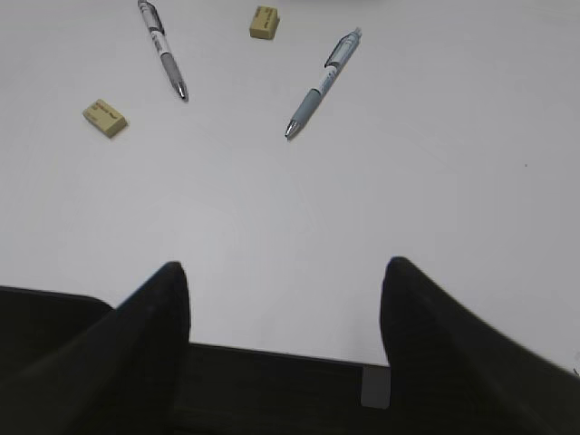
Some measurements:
Going by the photo, to move the eraser at 101,115 to where the pen at 347,44 is, would you go right or left?

right

The pen at 347,44 won't move. To reach it, does the eraser at 101,115 go up or down in the image?

up

With fingers that open to 5 centimeters, is the eraser at 101,115 too wide for the gripper to close around it? Return a boolean.

False

